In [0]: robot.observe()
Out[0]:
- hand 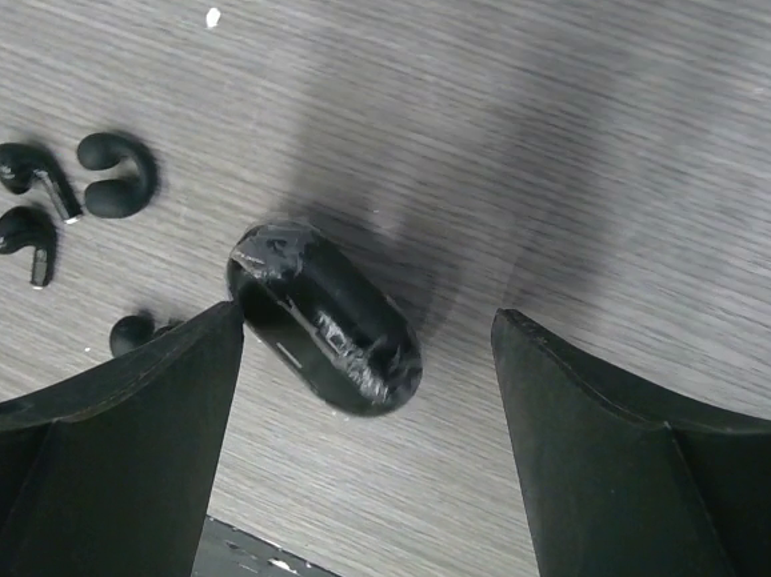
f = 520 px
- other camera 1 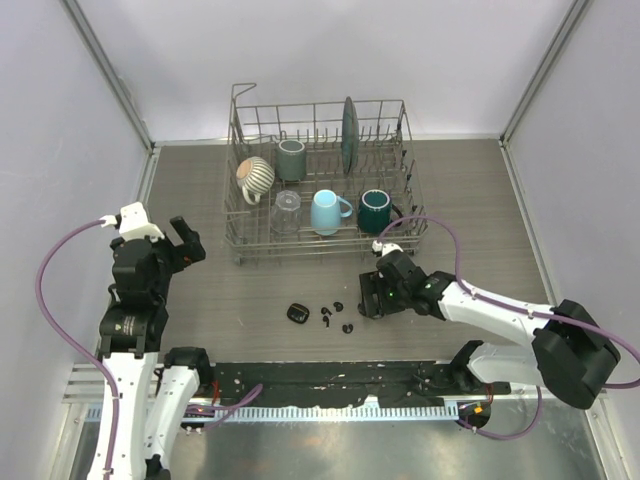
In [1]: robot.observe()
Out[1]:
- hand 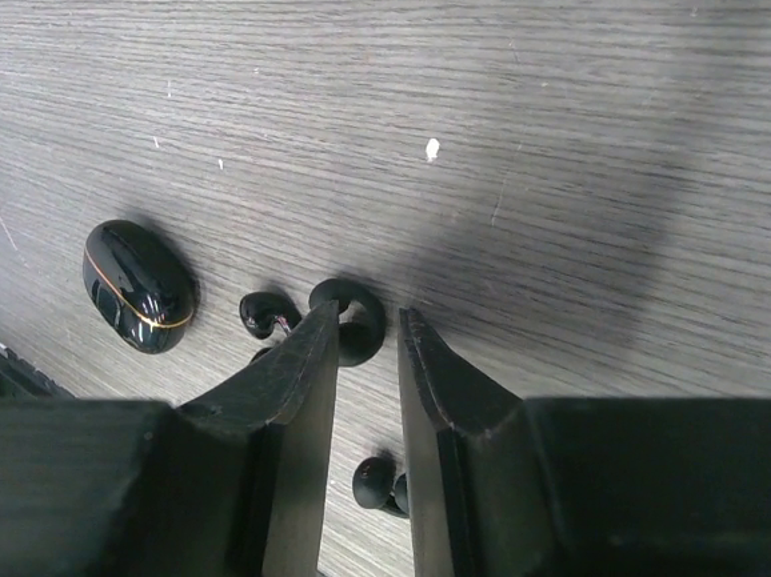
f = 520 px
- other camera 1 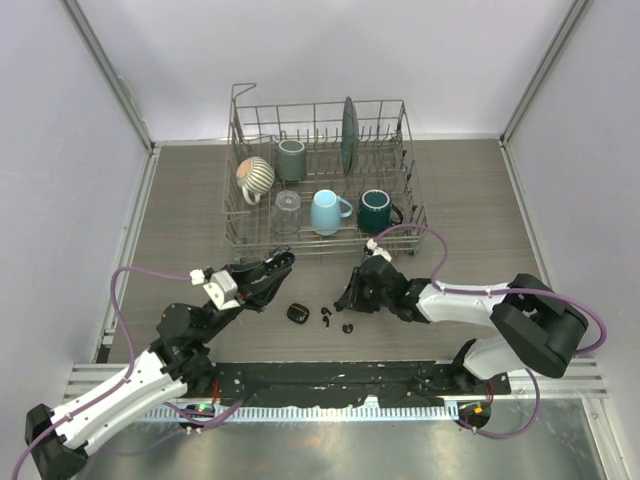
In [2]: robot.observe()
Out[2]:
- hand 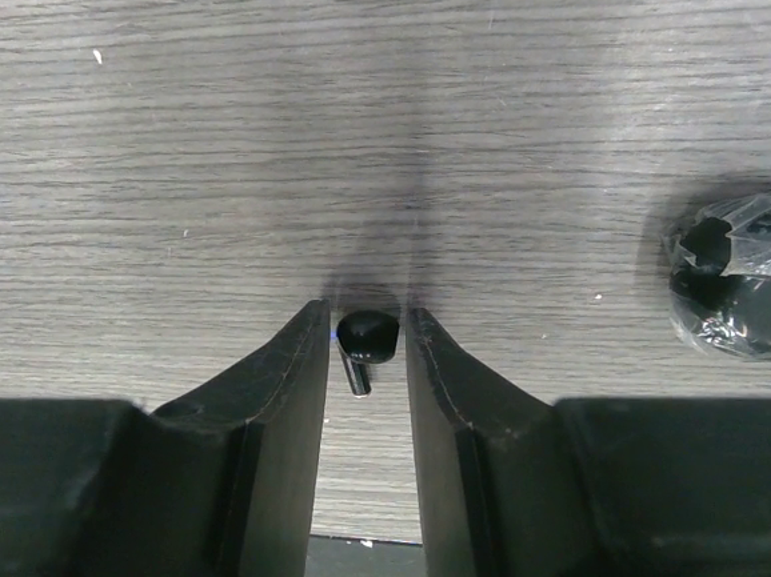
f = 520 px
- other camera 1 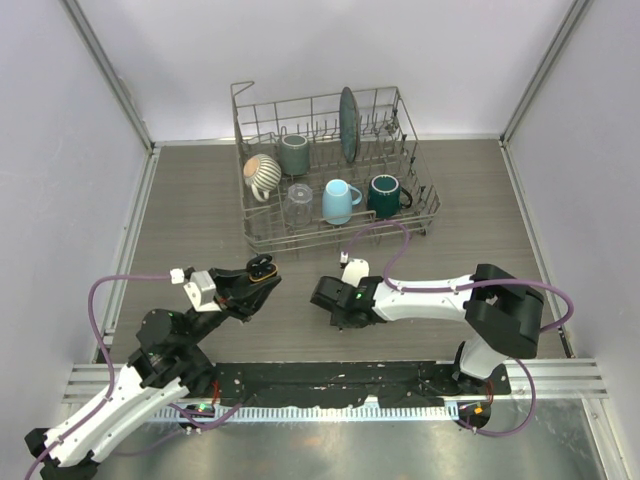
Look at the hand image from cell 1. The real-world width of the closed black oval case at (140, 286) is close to 0.052 meters.
